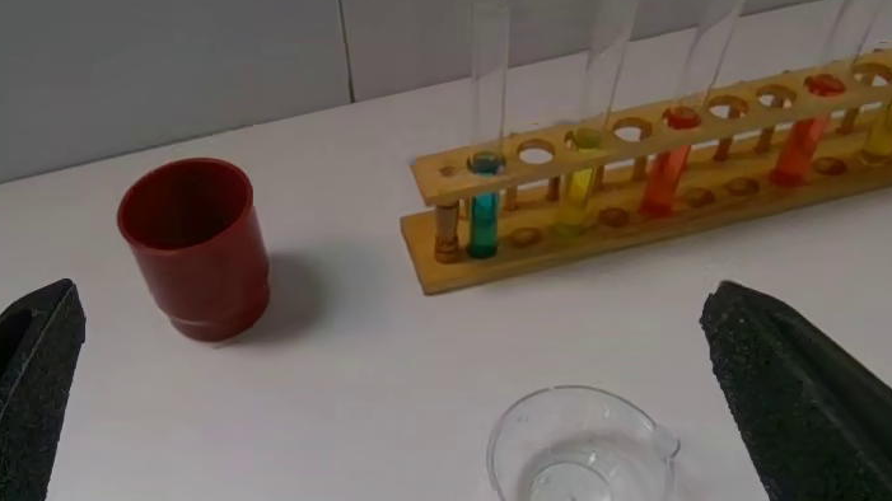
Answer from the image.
The red cup located at (201, 282) length?
A) 2.2 in
B) 1.1 in
C) 4.4 in
D) 0.6 in
C)
Give me the width of the red cup located at (201, 282), please.
A) 1.4 in
B) 2.9 in
B)
What's the depth of the red cup located at (201, 282) in this frame?
A) 10.1 in
B) 18.8 in
B)
